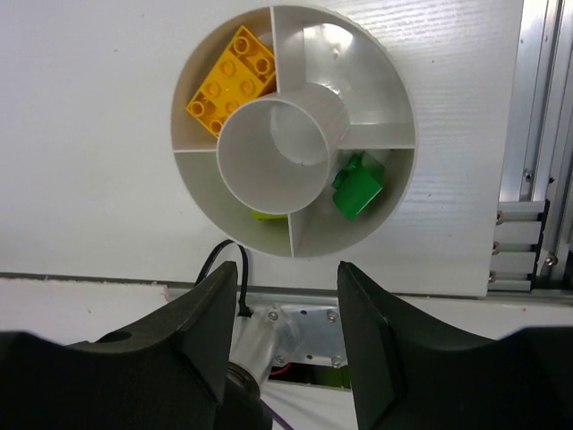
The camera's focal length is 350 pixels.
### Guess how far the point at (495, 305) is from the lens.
around 0.309m

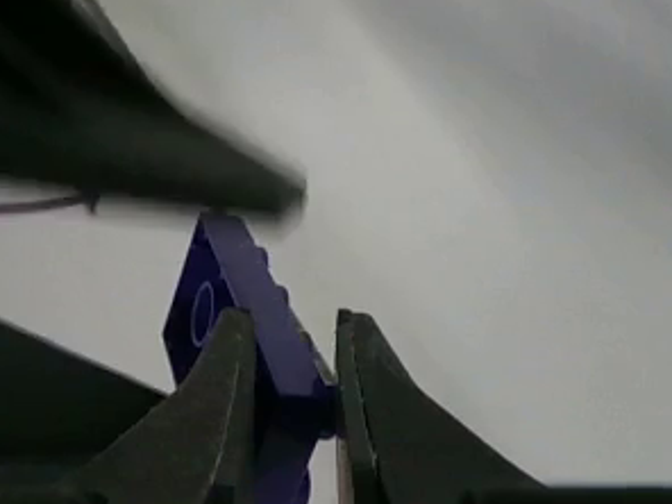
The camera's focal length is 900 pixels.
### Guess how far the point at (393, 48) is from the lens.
around 0.404m

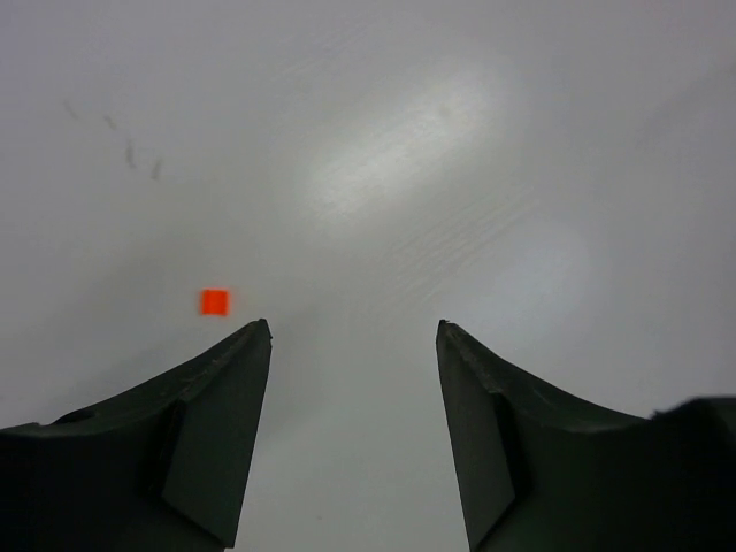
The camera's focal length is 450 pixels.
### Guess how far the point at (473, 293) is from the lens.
around 0.329m

